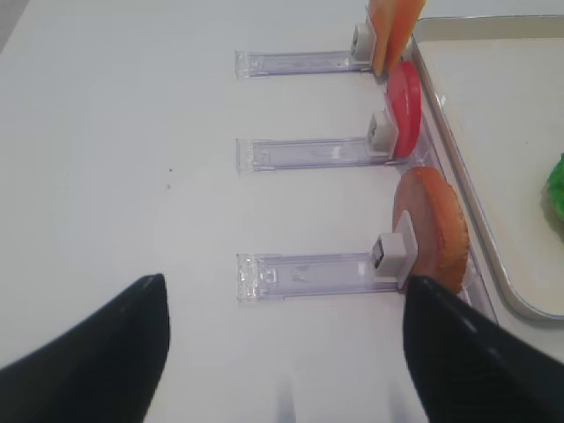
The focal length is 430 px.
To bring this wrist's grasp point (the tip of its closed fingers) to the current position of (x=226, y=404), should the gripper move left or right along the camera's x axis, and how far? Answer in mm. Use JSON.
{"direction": "left", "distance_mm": 38}

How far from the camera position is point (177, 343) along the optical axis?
0.314m

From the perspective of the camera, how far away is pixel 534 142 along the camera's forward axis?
1.397ft

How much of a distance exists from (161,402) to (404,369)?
167mm

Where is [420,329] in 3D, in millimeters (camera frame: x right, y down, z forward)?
(34, 33, 106)

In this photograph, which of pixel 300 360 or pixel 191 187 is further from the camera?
pixel 191 187

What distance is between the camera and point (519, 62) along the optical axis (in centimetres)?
49.6

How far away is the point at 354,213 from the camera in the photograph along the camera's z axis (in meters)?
0.379

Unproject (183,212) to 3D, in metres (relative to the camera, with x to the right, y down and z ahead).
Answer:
(-0.087, 0.018, 0.380)

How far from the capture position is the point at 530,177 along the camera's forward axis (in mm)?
401

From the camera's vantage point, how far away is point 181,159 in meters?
0.416

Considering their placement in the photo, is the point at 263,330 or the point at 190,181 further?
the point at 190,181

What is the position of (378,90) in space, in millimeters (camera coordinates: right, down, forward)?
(104, -111, 472)

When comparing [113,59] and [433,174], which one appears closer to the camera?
[433,174]

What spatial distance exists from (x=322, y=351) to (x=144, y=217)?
0.187m

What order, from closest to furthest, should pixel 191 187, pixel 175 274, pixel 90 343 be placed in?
1. pixel 90 343
2. pixel 175 274
3. pixel 191 187

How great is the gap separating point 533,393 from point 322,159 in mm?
356

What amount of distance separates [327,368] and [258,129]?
0.782 feet

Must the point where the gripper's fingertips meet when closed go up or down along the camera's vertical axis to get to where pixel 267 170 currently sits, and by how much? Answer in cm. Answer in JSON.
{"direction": "up", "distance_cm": 4.8}

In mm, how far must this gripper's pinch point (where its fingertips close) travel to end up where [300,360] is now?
207

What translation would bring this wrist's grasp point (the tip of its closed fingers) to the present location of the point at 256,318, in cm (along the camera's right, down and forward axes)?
(-2.0, 6.7, 20.3)

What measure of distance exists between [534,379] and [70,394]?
0.074 meters

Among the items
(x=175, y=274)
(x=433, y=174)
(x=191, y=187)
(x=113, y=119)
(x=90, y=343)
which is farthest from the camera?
(x=113, y=119)

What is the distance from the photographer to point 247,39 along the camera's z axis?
1.728 feet

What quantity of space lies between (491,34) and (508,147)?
0.179 meters

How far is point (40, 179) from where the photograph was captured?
1.316ft

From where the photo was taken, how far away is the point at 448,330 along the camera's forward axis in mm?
91
